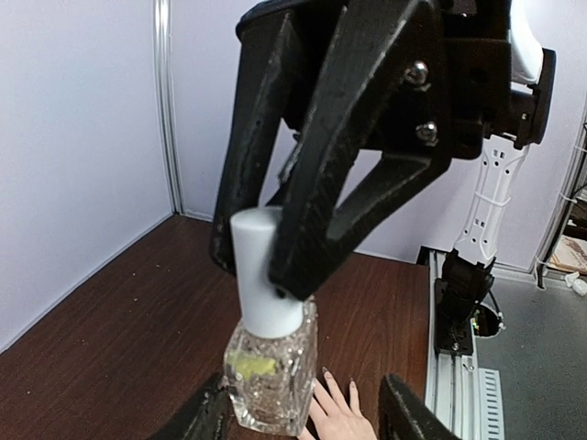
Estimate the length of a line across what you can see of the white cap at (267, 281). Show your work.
Actual size ≈ 3.3 cm
Opposite edges: (254, 208), (277, 337)
Apparent size = √((277 - 254)² + (337 - 208)²) = 131 px
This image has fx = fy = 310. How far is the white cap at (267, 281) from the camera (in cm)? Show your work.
Depth = focal length · actual size / apparent size = 310 · 3.3 / 131 = 7.8 cm
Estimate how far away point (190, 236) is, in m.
0.754
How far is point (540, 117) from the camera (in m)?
0.287
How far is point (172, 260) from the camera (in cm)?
66.0
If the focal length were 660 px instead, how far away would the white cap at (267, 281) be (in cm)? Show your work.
Depth = focal length · actual size / apparent size = 660 · 3.3 / 131 = 16.6 cm
